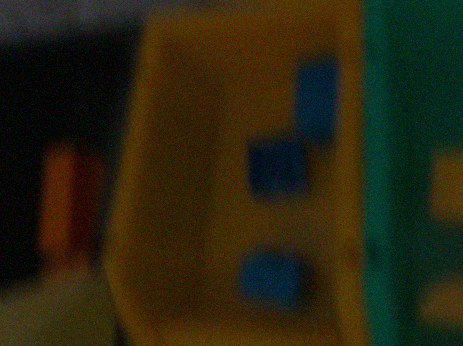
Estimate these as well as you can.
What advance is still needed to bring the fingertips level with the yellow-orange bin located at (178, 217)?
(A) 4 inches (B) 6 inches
B
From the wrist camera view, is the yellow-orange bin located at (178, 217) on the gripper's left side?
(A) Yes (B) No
A
